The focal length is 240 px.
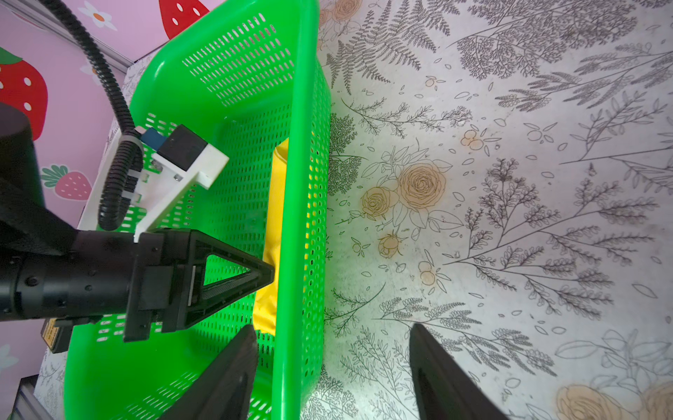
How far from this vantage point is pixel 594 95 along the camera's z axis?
16.2 centimetres

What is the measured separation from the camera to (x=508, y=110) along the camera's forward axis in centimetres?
18.5

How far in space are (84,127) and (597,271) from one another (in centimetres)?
92.9

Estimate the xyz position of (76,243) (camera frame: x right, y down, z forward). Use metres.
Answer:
(-0.172, 0.025, 0.158)

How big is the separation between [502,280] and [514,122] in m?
0.112

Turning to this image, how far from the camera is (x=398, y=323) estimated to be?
189 mm

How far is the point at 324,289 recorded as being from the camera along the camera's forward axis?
21.7 cm

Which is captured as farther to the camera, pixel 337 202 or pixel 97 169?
pixel 97 169

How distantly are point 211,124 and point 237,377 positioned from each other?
350 mm

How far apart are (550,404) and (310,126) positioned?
21.5 cm

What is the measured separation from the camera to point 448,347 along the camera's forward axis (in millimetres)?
170

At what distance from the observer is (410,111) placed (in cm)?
22.3

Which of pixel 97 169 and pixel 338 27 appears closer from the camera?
pixel 338 27

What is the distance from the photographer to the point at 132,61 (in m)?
0.637

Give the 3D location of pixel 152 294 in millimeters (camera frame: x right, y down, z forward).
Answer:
(-117, 55, 153)

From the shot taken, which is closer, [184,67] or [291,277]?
[291,277]

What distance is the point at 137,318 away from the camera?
0.485ft

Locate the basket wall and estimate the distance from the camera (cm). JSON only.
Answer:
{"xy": [302, 182], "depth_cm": 13.9}
